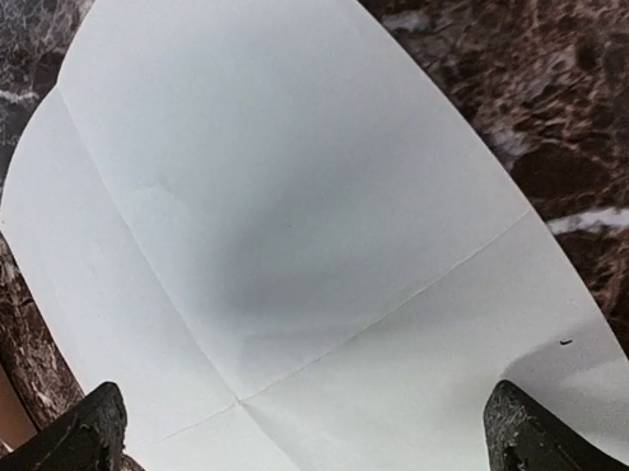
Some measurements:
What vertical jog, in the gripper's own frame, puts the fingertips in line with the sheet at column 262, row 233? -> 1.1 in up
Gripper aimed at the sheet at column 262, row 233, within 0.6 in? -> no
